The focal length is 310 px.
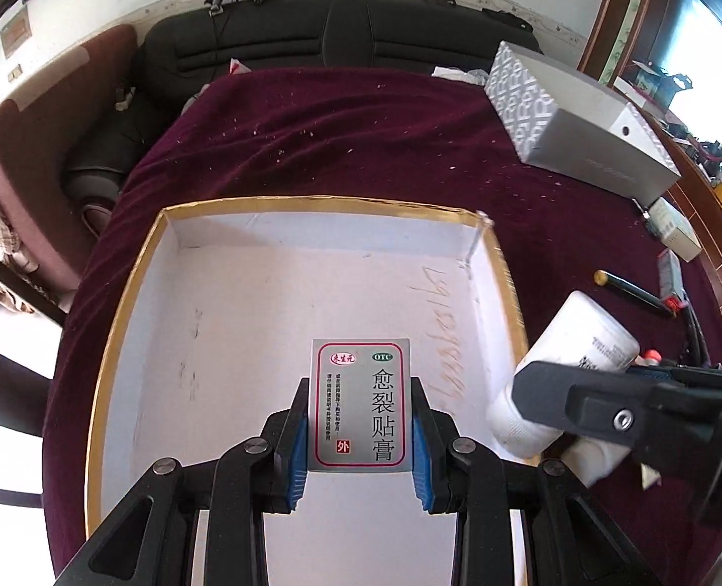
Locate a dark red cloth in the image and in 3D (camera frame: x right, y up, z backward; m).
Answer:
[330,136], at (-0.030, 0.160, -0.287)

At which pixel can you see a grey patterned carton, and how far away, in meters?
(577,116), 0.228 meters

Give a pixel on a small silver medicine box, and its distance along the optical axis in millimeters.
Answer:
(361, 405), 91 millimeters

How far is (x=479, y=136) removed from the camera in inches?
12.87

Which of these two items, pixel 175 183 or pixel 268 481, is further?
pixel 175 183

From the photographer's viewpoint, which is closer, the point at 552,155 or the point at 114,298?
the point at 114,298

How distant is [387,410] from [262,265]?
14.7 centimetres

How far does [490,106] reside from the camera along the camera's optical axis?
37.3cm

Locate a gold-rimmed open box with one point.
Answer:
(235,204)

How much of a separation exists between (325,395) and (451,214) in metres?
0.15

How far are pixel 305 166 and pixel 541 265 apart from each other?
224mm

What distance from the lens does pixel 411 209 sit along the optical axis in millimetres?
194

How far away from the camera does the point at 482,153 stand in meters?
0.31

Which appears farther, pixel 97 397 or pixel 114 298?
pixel 114 298

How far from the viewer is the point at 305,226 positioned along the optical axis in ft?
0.66

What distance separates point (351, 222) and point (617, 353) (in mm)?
169

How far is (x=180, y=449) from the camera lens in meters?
0.14

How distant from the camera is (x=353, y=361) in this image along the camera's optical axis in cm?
9.7

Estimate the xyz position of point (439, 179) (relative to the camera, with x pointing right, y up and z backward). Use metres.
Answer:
(0.075, 0.109, -0.274)

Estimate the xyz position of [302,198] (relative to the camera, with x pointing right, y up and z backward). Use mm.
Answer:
(-37, 60, -187)

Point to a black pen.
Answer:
(632,289)

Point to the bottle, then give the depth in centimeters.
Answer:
(575, 329), 7.1 centimeters

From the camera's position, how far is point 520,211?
267 millimetres
